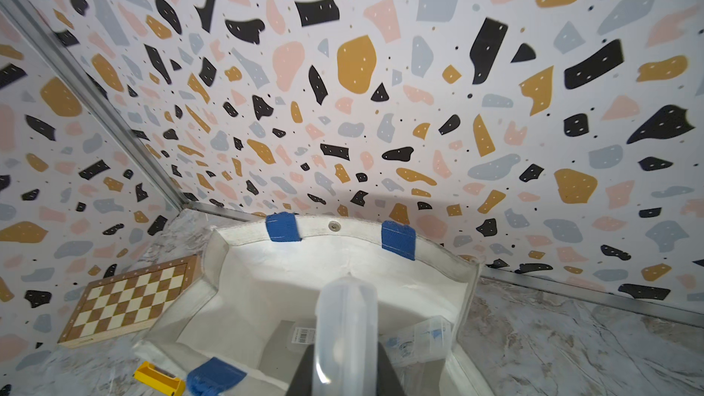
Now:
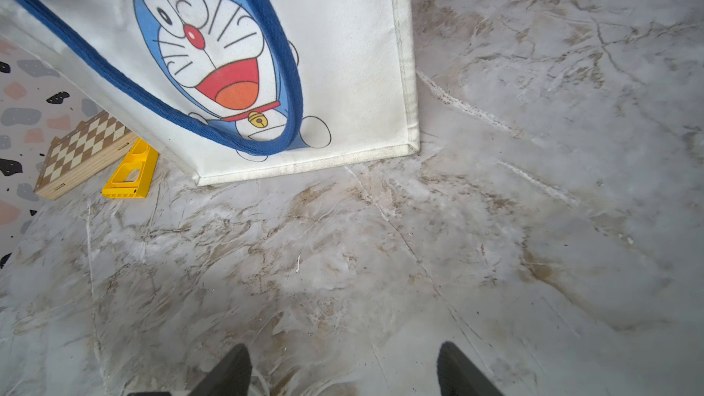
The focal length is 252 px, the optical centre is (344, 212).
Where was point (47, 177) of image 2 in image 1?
[78, 327]
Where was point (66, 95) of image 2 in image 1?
[121, 226]
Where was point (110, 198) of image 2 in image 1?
[139, 381]
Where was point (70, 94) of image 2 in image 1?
[124, 225]
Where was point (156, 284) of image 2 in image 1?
out of view
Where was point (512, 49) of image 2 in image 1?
[539, 381]
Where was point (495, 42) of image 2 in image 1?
[524, 364]
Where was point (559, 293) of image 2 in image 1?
out of view
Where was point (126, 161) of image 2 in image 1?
hidden
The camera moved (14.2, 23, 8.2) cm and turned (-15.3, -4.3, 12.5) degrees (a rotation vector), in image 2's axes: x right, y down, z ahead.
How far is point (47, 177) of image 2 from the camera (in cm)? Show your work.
Match in image 1: (78, 327)
Lens distortion: small, but non-square pixels can throw off triangulation
Depth ≈ 48.1 cm
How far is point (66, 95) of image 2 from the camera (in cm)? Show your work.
Match in image 1: (121, 226)
Lens distortion: small, but non-square pixels can throw off triangulation
Depth ≈ 58.7 cm
